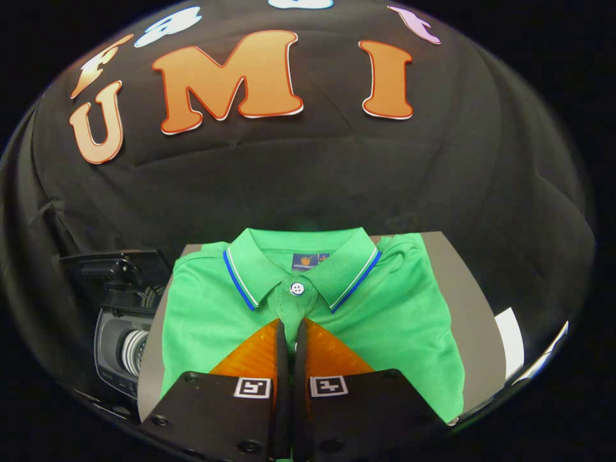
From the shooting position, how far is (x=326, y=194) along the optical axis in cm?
59.9

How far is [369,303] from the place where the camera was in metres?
0.17

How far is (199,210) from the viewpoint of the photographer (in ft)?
1.92

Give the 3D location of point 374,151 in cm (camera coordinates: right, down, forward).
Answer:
(18.8, -25.4, 51.5)

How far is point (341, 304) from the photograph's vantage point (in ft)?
0.54

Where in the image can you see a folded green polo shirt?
(388, 308)

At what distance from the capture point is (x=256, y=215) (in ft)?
2.05

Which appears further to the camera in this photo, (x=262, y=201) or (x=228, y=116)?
(x=262, y=201)

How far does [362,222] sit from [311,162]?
289 mm

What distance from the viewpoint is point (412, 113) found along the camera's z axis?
0.43m

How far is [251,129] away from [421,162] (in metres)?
0.51

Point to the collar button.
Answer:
(297, 288)

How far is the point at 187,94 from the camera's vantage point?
330 millimetres

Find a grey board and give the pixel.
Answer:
[462,295]

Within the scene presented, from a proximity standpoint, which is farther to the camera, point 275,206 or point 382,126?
point 275,206

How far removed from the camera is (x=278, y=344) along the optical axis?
105mm

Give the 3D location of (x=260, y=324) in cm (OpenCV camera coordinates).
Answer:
(-3.8, 8.8, 15.1)

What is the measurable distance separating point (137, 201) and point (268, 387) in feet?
2.47

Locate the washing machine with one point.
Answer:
(123,346)

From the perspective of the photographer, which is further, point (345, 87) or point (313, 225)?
point (313, 225)
